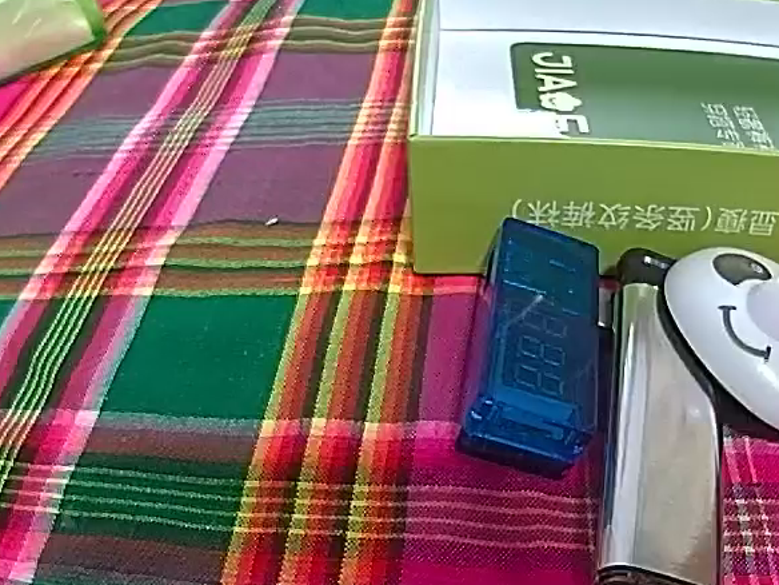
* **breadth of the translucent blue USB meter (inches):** 0.9
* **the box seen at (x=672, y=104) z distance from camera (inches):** 9.4
